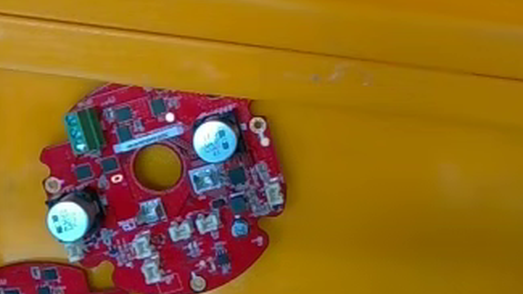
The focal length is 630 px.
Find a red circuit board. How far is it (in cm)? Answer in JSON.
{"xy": [197, 233], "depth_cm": 24.9}
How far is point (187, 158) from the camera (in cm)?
24.6
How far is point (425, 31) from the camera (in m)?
0.174
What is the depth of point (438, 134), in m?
0.252
